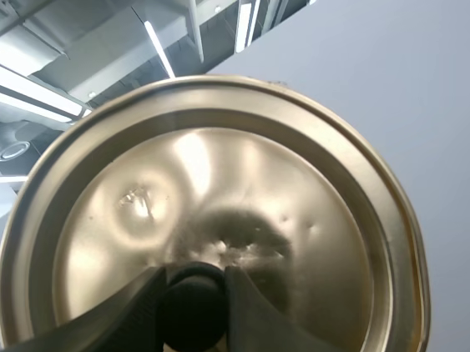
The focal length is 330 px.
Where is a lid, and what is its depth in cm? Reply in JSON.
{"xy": [222, 171], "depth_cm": 14.6}
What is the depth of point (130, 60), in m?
3.125
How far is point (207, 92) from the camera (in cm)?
14.3
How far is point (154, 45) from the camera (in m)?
3.103
